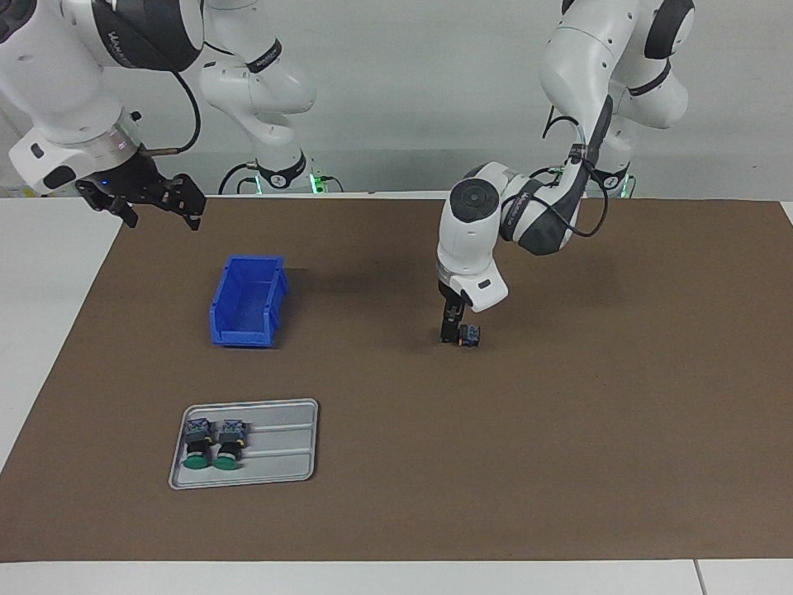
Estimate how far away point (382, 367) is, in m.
0.974
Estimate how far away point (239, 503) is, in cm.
82.8
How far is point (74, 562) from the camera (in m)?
0.772
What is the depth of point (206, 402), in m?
0.921
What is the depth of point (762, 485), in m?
0.859
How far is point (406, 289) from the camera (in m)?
1.086
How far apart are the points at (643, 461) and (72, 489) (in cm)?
95.7
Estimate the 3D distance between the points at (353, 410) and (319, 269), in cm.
34.2
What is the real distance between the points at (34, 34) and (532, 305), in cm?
86.7
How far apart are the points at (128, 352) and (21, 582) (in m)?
0.391
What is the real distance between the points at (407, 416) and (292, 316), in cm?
32.3
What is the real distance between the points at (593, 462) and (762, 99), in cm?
157.1
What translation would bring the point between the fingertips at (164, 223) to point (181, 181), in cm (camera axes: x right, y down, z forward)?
6.9, -4.2, -8.8
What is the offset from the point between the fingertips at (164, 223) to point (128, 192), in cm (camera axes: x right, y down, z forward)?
2.3, -1.9, -12.5
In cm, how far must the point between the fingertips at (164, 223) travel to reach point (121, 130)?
20.8
